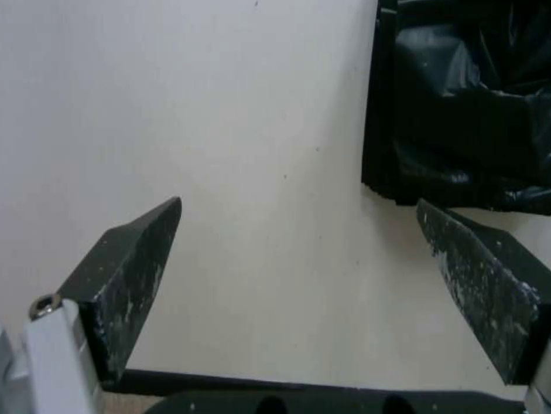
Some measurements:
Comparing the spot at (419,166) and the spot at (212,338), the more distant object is the spot at (212,338).
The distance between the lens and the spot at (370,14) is 512 millimeters.
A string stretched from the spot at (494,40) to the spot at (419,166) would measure 176 millimeters.
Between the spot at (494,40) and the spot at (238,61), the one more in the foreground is the spot at (494,40).
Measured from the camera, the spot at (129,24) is 570 millimeters away.
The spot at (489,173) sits 487 millimeters from the camera.
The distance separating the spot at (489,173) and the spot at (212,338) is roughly 646 millimeters.
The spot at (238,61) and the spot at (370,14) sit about 254 millimeters from each other.
